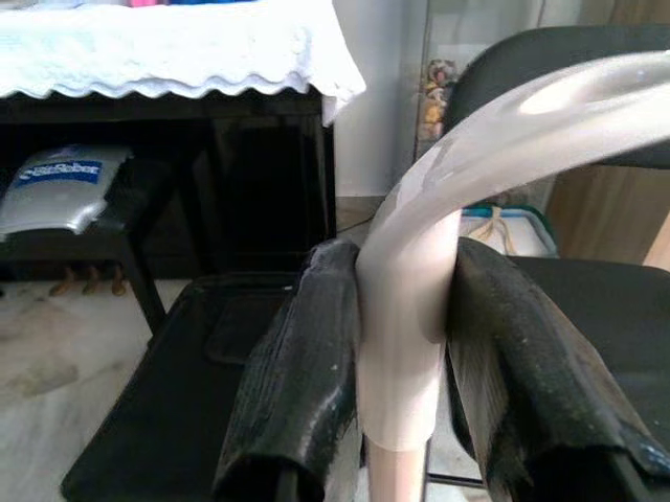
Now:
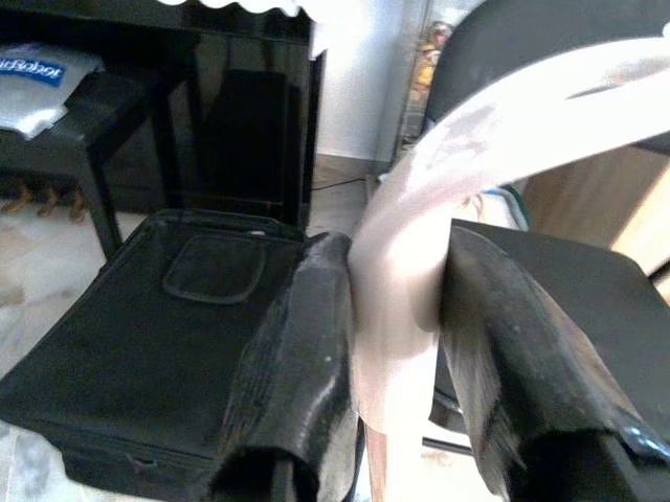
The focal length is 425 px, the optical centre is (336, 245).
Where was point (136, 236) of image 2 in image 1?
[178, 306]
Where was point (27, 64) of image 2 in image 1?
[67, 166]
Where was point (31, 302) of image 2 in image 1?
[85, 379]
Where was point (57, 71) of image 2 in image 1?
[93, 168]
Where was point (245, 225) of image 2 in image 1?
[278, 281]
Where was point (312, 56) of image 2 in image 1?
[324, 123]
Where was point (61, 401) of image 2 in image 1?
[128, 481]
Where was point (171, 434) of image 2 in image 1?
out of view
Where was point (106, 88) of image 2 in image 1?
[137, 174]
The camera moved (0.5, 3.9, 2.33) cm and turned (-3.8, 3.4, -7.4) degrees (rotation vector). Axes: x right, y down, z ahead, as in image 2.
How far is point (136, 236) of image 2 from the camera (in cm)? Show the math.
Same point in image 1: (178, 306)
Lens distortion: small
Corrected for the turn = (178, 306) rotated by (3.8, -3.4, 7.4) degrees = (145, 256)
Parallax in y = 256 − 236 = 20 px
Pixels from centre = 256 − 245 = 11 px
Depth = (focal length × move down − pixels from centre × move ahead) ÷ parallax = (425 × 3.9 − 11 × 2.33) ÷ 20 = (1657.5 − 25.63) ÷ 20 = 1631.87 ÷ 20 = 81.6 cm
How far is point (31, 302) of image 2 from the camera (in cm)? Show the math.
Same point in image 1: (85, 379)
Lens distortion: small
Corrected for the turn = (85, 379) rotated by (3.8, -3.4, 7.4) degrees = (40, 318)
Parallax in y = 318 − 302 = 16 px
Pixels from centre = 318 − 245 = 73 px
Depth = (focal length × move down − pixels from centre × move ahead) ÷ parallax = (425 × 3.9 − 73 × 2.33) ÷ 16 = (1657.5 − 170.09) ÷ 16 = 1487.41 ÷ 16 = 93.0 cm
